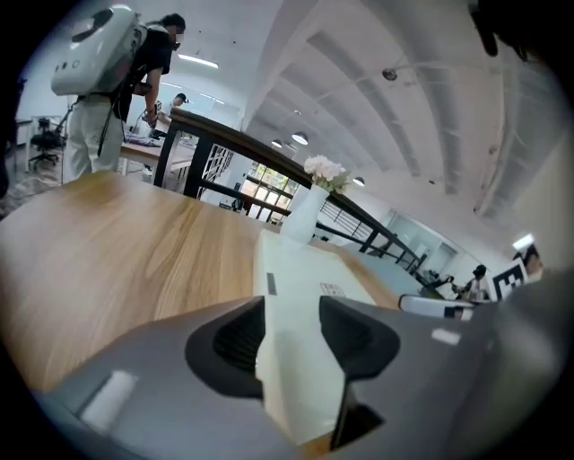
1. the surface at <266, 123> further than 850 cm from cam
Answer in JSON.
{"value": false}
